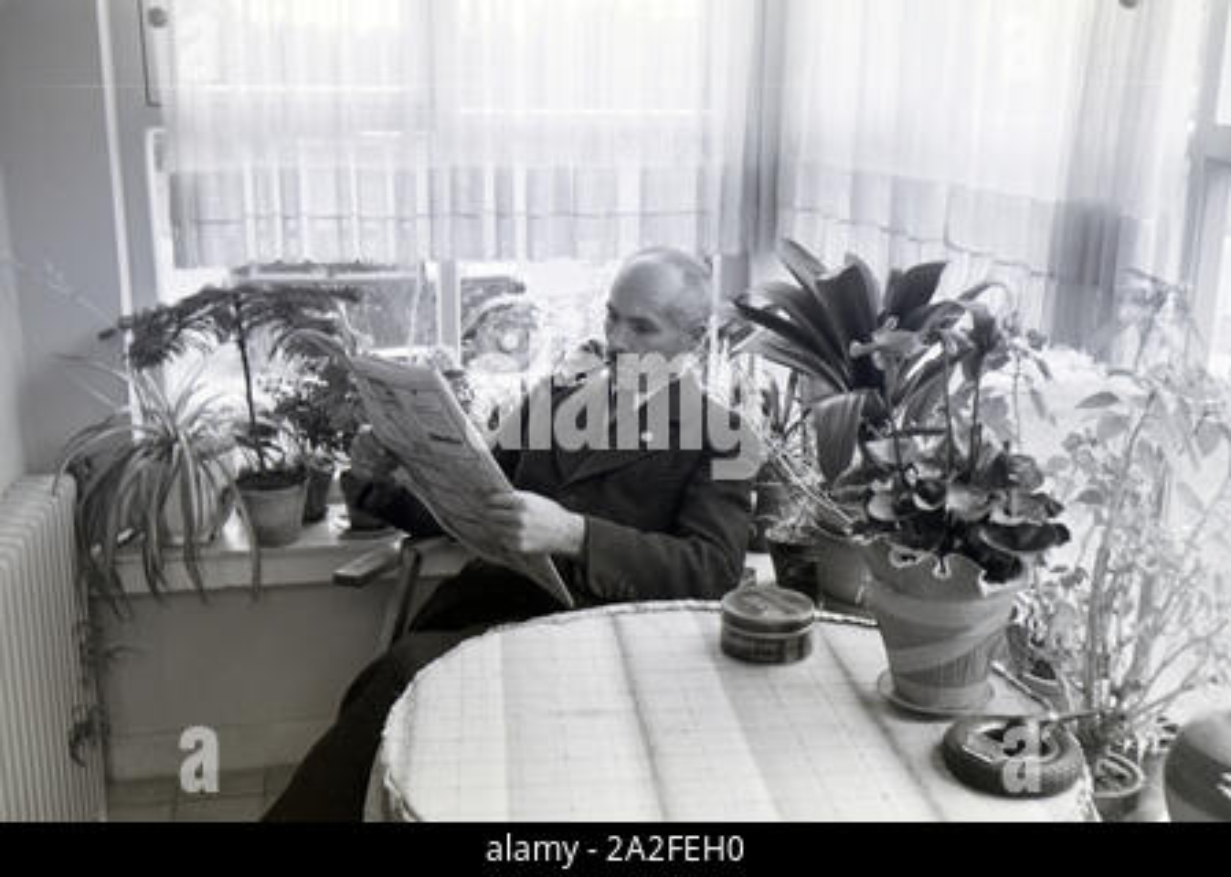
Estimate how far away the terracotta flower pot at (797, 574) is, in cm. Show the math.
Edges: (770, 540), (817, 601)
True span: about 14.3 cm
Span in pixels = sqrt((817 - 770)^2 + (601 - 540)^2) = 77 px
Focal length: about 1310 px
Distance from the camera = focal length * true span / span in pixels = 1310 * 14.3 / 77 = 243.3 cm
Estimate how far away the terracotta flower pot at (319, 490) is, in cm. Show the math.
Edges: (322, 462), (315, 524)
True span: about 14.1 cm
Span in pixels = sqrt((322 - 315)^2 + (524 - 462)^2) = 62 px
Distance from the camera = focal length * true span / span in pixels = 1310 * 14.1 / 62 = 297.9 cm
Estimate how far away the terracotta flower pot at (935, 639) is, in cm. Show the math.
Edges: (947, 555), (947, 716)
True span: about 19.4 cm
Span in pixels = 716 - 555 = 161 px
Distance from the camera = focal length * true span / span in pixels = 1310 * 19.4 / 161 = 157.9 cm
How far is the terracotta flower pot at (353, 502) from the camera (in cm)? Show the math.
Edges: (349, 468), (361, 532)
True span: about 14.4 cm
Span in pixels = sqrt((361 - 349)^2 + (532 - 468)^2) = 65 px
Distance from the camera = focal length * true span / span in pixels = 1310 * 14.4 / 65 = 290.2 cm
